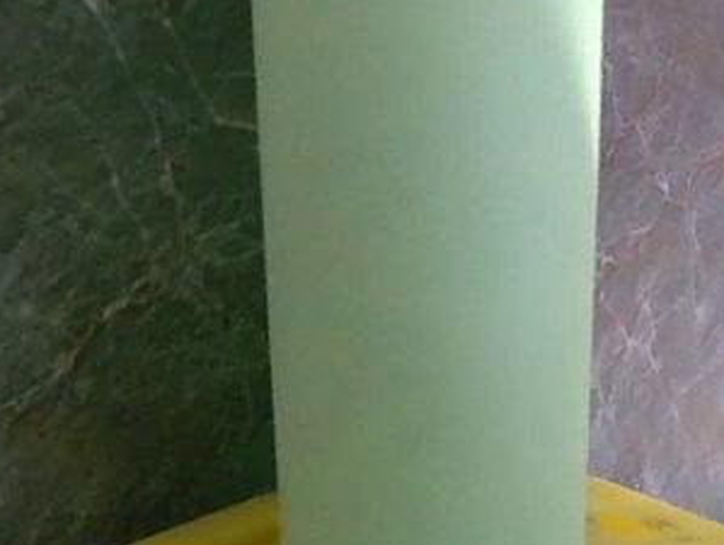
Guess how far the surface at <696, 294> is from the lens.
18.7 cm from the camera.
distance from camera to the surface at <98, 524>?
Roughly 8.8 cm.
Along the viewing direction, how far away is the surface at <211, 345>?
Roughly 9.5 cm from the viewpoint.
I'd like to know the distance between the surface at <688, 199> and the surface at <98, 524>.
Somewhere around 13.2 cm.
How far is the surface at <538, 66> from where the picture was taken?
That's 4.5 cm.
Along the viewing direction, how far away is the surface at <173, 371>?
The depth is 9.2 cm.
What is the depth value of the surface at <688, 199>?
Its depth is about 18.0 cm.
